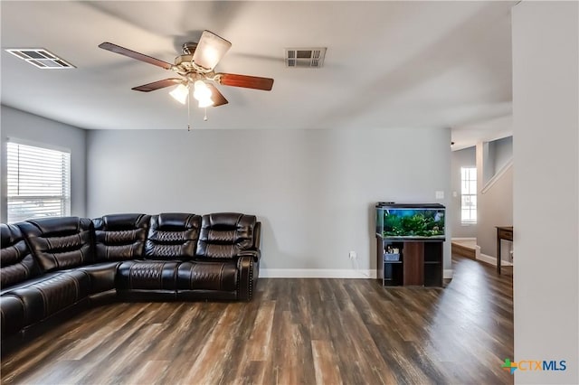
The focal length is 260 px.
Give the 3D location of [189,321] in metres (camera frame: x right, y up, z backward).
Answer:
(-1.10, -1.42, -2.88)

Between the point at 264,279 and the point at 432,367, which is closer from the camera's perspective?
the point at 432,367

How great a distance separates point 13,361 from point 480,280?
18.8 feet

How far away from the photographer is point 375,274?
438 centimetres

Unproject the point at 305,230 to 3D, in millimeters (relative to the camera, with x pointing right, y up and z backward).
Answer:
(270, -656, -4469)

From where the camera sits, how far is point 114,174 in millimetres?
4547

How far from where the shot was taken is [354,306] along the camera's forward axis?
3.25 metres

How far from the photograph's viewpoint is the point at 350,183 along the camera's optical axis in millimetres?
4480

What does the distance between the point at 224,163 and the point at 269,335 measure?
114 inches

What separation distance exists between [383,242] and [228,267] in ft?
7.62

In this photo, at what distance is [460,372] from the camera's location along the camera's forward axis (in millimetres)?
2045

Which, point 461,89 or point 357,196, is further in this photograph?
point 357,196

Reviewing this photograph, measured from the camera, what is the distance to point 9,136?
3.30m

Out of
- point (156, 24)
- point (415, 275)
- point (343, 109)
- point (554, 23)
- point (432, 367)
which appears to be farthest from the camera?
point (415, 275)

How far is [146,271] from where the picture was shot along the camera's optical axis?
133 inches

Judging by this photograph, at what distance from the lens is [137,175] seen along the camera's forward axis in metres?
4.54

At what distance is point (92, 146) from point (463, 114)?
19.3 feet

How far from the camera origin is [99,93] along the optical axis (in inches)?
113

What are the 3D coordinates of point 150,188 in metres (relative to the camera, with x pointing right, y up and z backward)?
(-2.41, 0.07, -4.54)

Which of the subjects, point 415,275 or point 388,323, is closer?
point 388,323

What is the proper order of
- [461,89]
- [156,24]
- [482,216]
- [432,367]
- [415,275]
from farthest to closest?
[482,216]
[415,275]
[461,89]
[432,367]
[156,24]

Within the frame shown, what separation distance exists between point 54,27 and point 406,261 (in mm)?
4563

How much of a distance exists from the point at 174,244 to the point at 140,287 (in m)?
0.74
